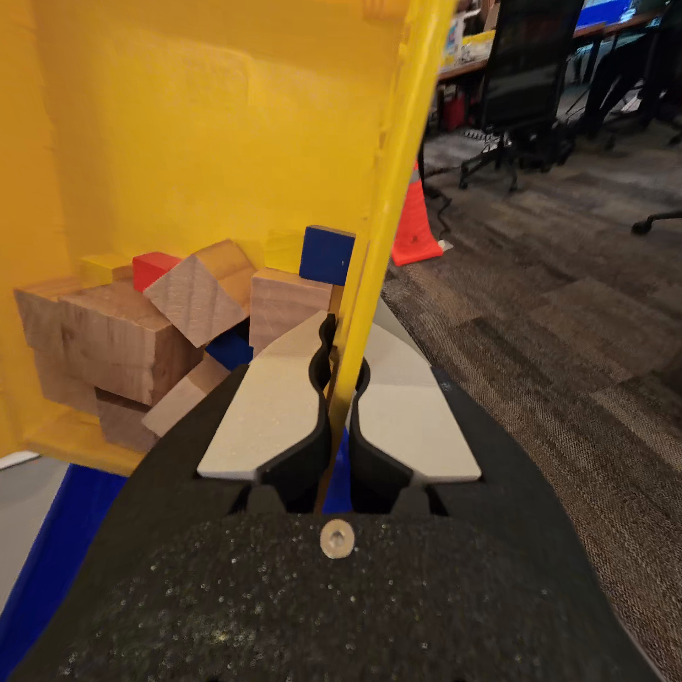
1. Is it the case that the surface at (443, 226) is closer to the camera than the surface at (328, 130)? (yes/no)
No.
2. Estimate how far from the lens the surface at (612, 176) is. Round it.
About 6 feet.
3. I need to know: is the surface at (399, 228) over 8 feet from the camera? (yes/no)
No.
4. Which is further into the scene, the surface at (561, 56) or the surface at (242, 90)?
The surface at (561, 56), it's more distant.
